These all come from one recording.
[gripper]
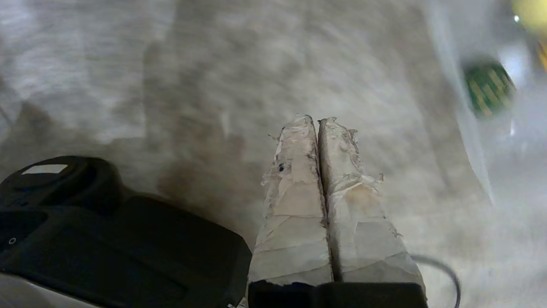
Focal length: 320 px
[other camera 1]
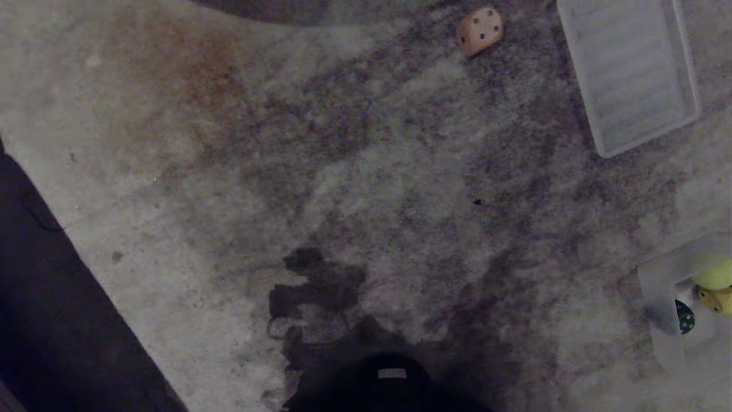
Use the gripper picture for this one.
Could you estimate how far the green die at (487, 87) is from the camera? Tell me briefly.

The green die at (487, 87) sits 39.5 cm from the camera.

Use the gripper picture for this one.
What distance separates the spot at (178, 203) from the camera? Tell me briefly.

The distance between the lens and the spot at (178, 203) is 51.6 cm.

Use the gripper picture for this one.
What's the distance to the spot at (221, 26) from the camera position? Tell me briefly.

The z-distance from the camera to the spot at (221, 26) is 38.6 cm.

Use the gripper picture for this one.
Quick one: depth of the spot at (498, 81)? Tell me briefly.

From the lens, the spot at (498, 81) is about 38.9 cm away.

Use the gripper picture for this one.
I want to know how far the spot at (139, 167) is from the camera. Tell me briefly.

Relative to the camera, the spot at (139, 167) sits at a depth of 49.0 cm.

